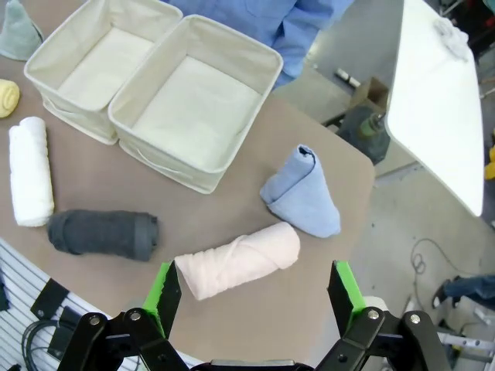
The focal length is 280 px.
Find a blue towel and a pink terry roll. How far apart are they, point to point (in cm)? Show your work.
Blue towel: pixel (296, 195), depth ≈ 47.7 cm
Pink terry roll: pixel (212, 270), depth ≈ 44.8 cm
Difference in the image plane ≈ 18.9 cm
Depth difference = 47.7 - 44.8 = 2.9 cm
Distance = √(difference in the image plane² + depth difference²) = √(18.9² + 2.9²) = 19.1 cm
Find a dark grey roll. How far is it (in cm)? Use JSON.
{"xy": [124, 233], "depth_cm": 42.5}
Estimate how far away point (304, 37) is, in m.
0.639
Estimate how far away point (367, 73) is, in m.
2.067
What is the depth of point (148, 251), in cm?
44.0
